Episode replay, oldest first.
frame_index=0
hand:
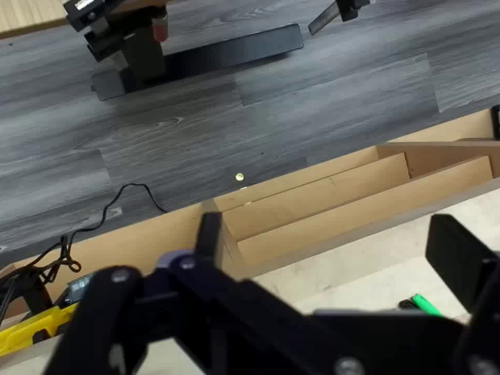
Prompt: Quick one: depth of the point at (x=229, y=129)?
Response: Roughly 1.34 m

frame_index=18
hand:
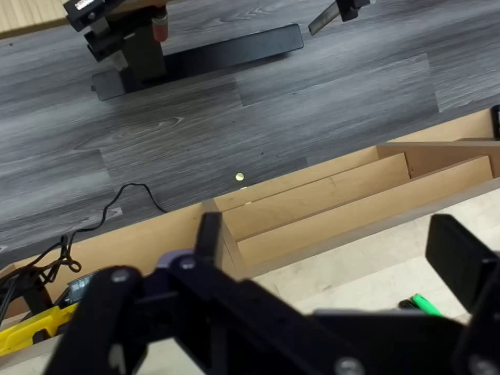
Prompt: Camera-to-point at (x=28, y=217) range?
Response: Roughly 1.25 m

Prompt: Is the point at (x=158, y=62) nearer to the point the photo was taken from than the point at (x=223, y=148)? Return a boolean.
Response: True

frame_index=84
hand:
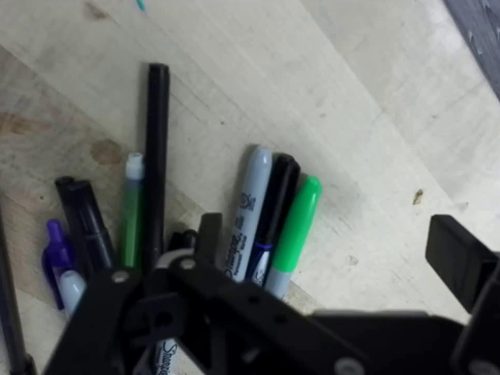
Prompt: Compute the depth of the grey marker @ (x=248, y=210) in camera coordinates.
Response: Roughly 0.18 m

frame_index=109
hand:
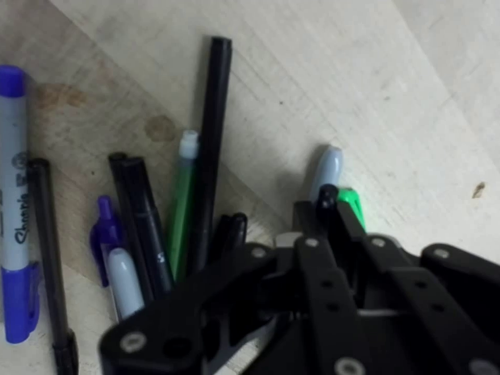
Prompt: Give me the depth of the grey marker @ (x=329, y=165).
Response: Roughly 0.16 m

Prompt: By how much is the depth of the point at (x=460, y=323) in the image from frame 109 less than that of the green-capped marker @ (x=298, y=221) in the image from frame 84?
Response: 0.10 m

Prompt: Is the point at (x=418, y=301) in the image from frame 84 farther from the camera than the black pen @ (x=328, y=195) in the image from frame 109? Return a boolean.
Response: True

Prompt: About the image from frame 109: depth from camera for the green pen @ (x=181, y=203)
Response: Roughly 0.17 m

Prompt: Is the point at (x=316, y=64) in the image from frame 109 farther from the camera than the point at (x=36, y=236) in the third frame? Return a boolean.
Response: False

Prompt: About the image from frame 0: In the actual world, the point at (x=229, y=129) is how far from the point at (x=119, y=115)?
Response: Roughly 0.36 m

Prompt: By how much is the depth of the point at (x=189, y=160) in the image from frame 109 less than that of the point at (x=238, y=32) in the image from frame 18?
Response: 1.14 m

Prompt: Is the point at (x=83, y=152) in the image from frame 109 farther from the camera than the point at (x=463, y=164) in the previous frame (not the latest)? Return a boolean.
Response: False

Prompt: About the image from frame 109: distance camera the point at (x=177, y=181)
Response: Roughly 0.16 m

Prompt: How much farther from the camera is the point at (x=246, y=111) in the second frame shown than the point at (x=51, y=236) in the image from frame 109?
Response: 1.17 m

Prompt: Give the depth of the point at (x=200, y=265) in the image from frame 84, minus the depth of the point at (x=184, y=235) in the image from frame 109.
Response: -0.06 m

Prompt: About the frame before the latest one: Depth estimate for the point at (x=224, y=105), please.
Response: Roughly 0.16 m

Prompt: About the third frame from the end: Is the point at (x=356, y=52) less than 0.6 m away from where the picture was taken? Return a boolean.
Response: False

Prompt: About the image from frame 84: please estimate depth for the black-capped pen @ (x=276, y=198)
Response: Roughly 0.18 m

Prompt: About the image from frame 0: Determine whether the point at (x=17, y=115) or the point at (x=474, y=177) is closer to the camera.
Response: The point at (x=474, y=177)

